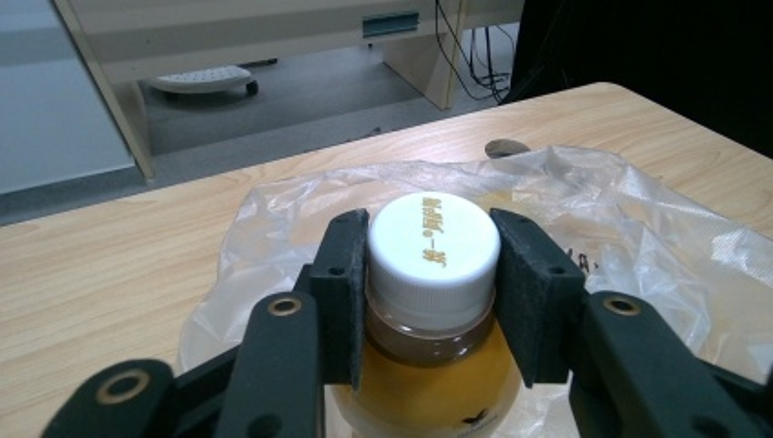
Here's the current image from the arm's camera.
which way does the white cap near (x=432, y=236) move in the image to get to the bottle, up or down?
1. up 2. down
=> 2.
Is the white cap near (x=432, y=236) too broad to fit between fingers with a 44 mm opening?
1. Yes 2. No
=> 2.
